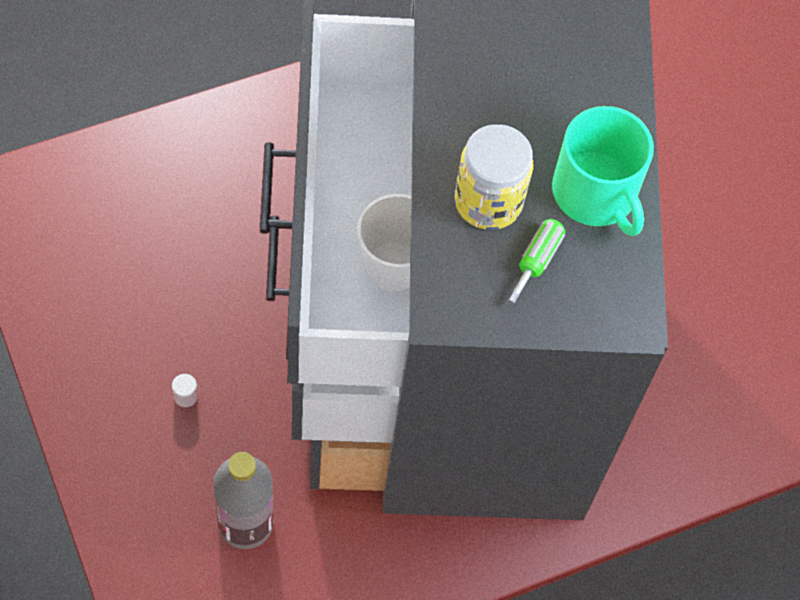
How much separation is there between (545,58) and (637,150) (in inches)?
6.52

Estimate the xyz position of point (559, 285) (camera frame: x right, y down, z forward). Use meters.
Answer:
(0.157, -0.014, 1.739)

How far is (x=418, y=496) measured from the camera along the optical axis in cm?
210.6

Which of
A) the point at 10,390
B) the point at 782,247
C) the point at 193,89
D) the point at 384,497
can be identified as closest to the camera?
the point at 384,497

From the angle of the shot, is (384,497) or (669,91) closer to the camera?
(384,497)

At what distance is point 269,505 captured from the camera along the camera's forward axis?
6.720 ft

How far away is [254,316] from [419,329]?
1.956 ft

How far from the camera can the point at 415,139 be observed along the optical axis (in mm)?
1800

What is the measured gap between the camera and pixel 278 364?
224.3 cm

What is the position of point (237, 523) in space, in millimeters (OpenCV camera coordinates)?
(-189, 259, 2049)

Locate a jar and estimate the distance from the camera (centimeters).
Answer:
(493,177), 167.4 centimeters

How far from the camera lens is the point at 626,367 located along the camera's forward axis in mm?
1745

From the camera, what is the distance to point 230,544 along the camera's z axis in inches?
84.09

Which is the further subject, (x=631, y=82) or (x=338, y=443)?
(x=338, y=443)

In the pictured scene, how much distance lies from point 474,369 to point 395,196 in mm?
221

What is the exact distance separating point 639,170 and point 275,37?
1678 mm

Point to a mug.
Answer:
(603, 157)

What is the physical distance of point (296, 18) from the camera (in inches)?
131.89

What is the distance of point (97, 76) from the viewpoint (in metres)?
3.27
